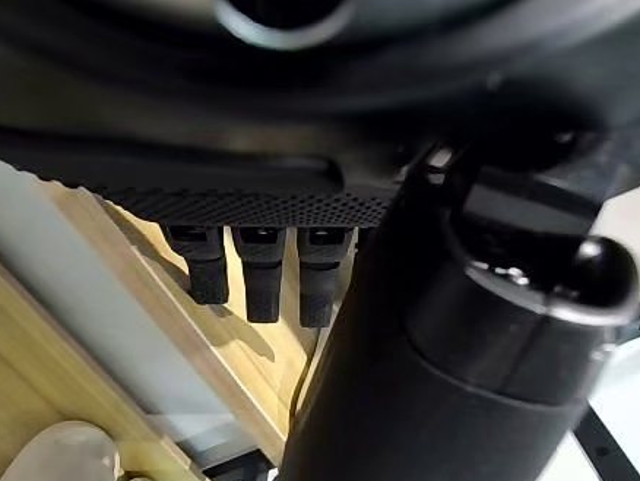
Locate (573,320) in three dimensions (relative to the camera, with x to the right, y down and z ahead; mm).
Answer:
(27, 9, 49)

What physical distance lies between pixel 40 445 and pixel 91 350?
9.9cm

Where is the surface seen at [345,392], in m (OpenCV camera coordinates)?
(0.004, 0.022, 0.063)

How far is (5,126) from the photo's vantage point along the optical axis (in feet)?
0.186

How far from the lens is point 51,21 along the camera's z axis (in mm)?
46

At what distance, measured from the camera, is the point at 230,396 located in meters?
0.186

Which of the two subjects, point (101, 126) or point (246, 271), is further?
point (246, 271)

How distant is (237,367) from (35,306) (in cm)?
32.0

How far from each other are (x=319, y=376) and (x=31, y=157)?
5.4 centimetres

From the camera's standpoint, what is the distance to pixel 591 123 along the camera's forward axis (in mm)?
52

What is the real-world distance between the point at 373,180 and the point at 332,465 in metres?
0.044

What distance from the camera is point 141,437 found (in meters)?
0.458

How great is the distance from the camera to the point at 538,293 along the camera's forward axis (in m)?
0.050

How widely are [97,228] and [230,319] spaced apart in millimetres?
68

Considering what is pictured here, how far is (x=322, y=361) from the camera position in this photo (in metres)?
0.073

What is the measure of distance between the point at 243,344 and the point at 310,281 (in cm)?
5.9

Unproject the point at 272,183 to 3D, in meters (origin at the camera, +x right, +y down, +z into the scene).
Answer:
(-0.007, -0.008, 0.065)

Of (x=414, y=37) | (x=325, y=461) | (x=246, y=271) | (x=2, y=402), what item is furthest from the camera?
(x=2, y=402)

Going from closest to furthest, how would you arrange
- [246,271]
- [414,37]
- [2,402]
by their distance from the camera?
1. [414,37]
2. [246,271]
3. [2,402]

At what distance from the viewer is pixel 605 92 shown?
0.049 m

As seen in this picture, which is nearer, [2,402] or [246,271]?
[246,271]

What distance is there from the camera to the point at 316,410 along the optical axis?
0.071 metres

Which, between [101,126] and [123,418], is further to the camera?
[123,418]
